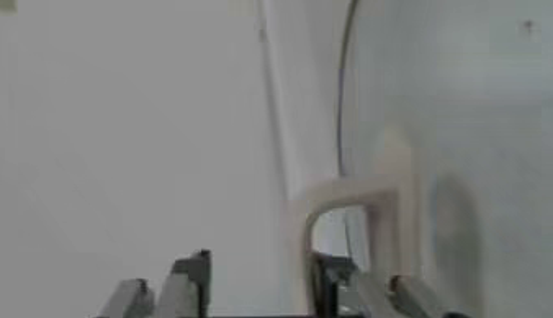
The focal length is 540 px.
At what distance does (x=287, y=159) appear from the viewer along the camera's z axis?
1.816 feet

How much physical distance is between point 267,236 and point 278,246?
0.017 metres

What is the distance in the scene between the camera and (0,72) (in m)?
0.515

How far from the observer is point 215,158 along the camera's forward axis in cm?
56.8

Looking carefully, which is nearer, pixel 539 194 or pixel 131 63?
pixel 539 194

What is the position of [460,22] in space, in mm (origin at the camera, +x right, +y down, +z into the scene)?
(65, -49, 194)

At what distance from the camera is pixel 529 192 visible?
0.176m

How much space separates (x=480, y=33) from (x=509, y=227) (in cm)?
6.6

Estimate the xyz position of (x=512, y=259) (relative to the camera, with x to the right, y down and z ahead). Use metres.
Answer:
(0.080, 0.034, 0.190)

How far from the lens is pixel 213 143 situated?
56.5cm

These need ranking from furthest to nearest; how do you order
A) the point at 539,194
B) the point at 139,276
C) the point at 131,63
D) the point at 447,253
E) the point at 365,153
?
the point at 139,276 > the point at 131,63 > the point at 365,153 > the point at 447,253 > the point at 539,194

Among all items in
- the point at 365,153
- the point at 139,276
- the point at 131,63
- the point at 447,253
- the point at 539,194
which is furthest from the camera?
the point at 139,276

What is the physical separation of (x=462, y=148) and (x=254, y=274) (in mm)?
418

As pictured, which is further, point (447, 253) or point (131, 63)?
point (131, 63)

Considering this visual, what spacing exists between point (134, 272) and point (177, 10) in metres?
0.280

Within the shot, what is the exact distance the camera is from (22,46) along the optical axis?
0.515m

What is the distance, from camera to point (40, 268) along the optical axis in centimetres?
55.2

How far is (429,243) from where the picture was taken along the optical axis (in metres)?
0.268

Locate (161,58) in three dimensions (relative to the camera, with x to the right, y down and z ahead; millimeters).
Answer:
(-120, -103, 542)

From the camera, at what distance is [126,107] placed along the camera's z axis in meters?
0.543

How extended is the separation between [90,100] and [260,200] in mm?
207

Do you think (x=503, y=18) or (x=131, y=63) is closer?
(x=503, y=18)

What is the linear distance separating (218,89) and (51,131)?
17.7cm
